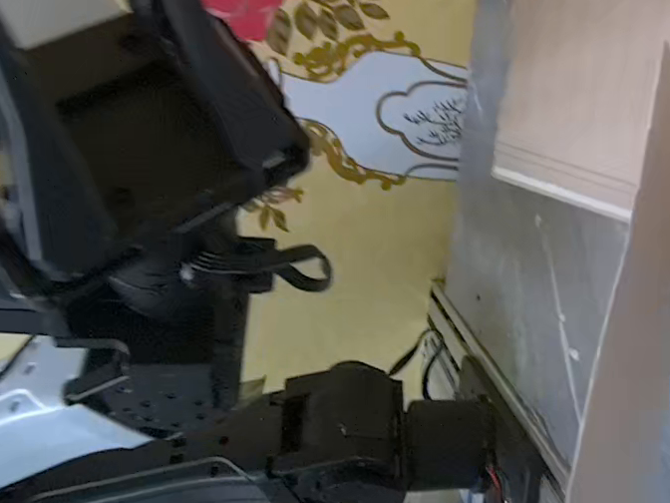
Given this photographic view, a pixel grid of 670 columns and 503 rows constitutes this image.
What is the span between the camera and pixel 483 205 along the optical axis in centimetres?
58.8

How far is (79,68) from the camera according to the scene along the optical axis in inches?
8.98

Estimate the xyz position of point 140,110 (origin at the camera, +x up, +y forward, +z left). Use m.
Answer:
(0.040, 0.235, 0.054)

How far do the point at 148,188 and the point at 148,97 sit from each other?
0.026 metres

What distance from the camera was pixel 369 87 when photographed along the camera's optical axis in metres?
0.760

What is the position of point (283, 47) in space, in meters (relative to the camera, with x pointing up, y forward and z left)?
(0.197, 0.748, 0.043)

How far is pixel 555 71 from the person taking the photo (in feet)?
0.986

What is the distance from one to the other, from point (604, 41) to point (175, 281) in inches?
8.58

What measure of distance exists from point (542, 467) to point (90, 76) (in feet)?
1.050

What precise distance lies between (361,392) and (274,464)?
67mm

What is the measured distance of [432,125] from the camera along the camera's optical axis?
2.529ft

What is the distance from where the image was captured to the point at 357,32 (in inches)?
29.45

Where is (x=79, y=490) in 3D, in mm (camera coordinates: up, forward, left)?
(-135, 480, 143)

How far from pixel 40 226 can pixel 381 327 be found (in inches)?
24.25

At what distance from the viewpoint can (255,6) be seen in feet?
2.425

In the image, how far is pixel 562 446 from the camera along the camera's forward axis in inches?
14.87

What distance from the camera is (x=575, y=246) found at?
14.88 inches

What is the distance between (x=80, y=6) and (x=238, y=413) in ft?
0.965
